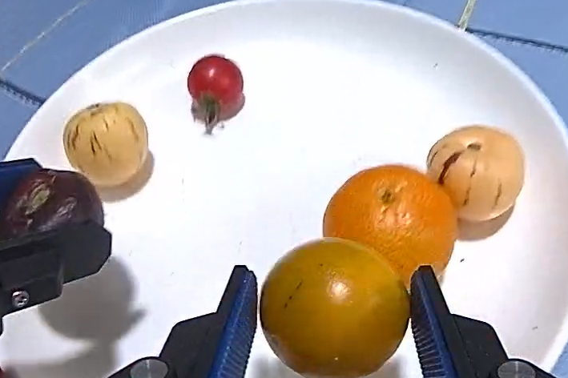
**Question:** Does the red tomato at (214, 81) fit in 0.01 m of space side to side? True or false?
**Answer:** False

